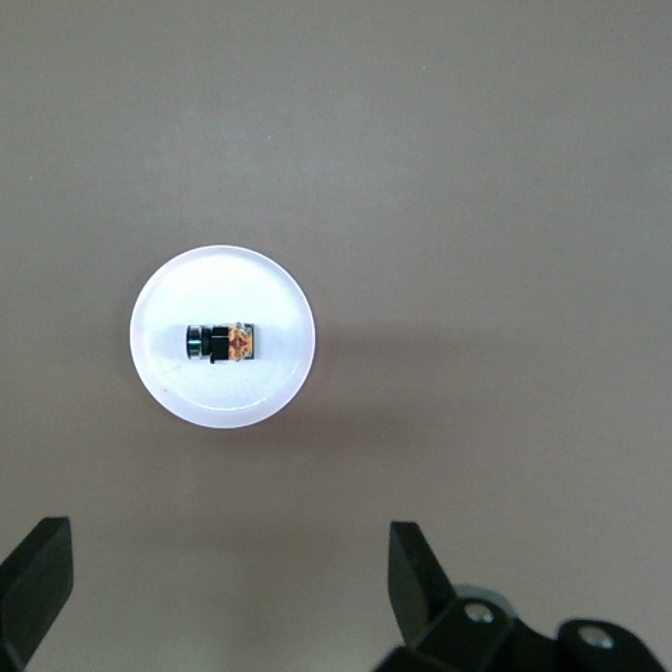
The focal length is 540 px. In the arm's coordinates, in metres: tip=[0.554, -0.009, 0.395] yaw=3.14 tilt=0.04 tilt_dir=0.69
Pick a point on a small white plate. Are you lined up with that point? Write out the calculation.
Small white plate: at (219, 283)
Going straight down, the gripper lands at: (268, 342)
Gap right in the image ≈ -0.048 m
Gap up in the image ≈ 0.060 m
Image right, in the arm's axes = (cos(yaw), sin(yaw)) = (cos(3.14), sin(3.14)) = (-1.000, 0.002)
Image up, in the arm's axes = (-sin(yaw), cos(yaw)) = (-0.002, -1.000)
Move = gap right × image right + gap up × image up = -0.048 × (-1.000, 0.002) + 0.060 × (-0.002, -1.000) = (0.048, -0.060) m
New position = tip + move = (0.554, -0.009) + (0.048, -0.060) = (0.602, -0.069) m
Distance to move = √(0.048² + (-0.060)²) = 0.077 m
Lined up (within 0.02 m)? 0.077 ≥ 0.02, so no
